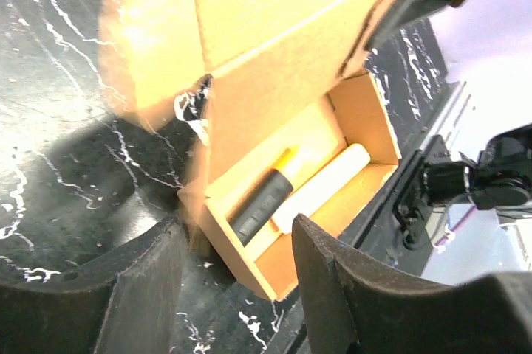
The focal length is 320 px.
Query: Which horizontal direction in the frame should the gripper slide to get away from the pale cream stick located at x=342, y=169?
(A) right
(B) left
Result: (B) left
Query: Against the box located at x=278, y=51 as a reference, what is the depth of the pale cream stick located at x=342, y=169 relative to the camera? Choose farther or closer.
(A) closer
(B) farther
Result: (B) farther
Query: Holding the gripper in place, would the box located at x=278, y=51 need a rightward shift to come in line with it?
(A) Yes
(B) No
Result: (B) No
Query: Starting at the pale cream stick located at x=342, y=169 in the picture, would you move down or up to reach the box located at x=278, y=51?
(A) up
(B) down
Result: (A) up
